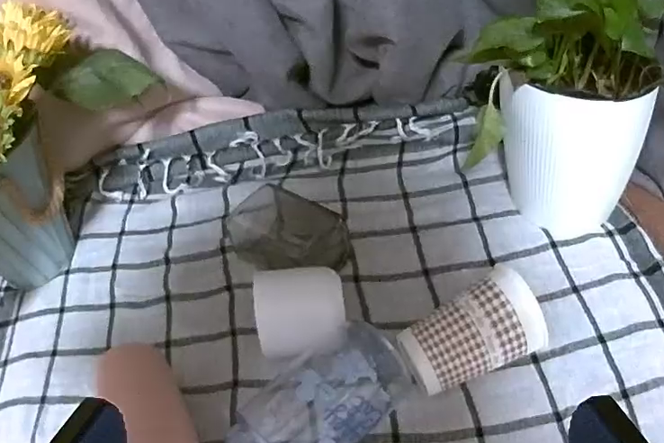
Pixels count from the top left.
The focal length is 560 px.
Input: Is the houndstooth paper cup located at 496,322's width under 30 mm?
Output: no
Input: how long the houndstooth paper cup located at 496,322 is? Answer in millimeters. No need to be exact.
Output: 101 mm
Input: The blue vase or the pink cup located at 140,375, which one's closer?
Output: the pink cup
